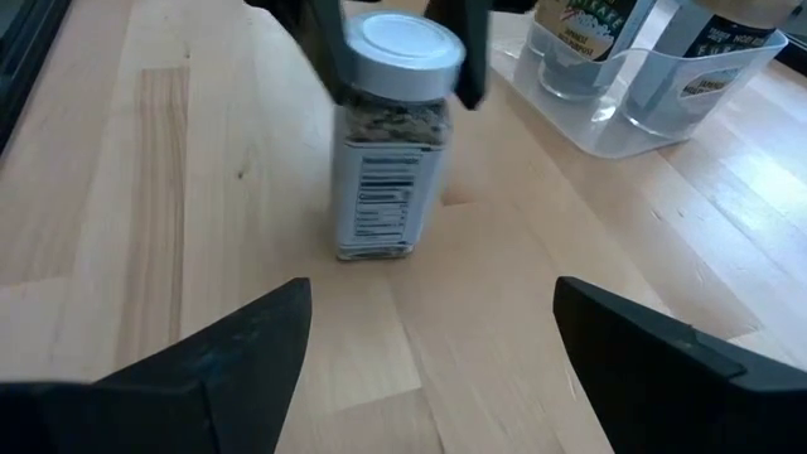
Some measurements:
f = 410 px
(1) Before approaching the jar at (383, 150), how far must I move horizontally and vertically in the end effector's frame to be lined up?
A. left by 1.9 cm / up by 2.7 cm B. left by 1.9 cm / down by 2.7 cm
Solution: A.
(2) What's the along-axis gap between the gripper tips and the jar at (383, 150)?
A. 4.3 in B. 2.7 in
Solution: B.
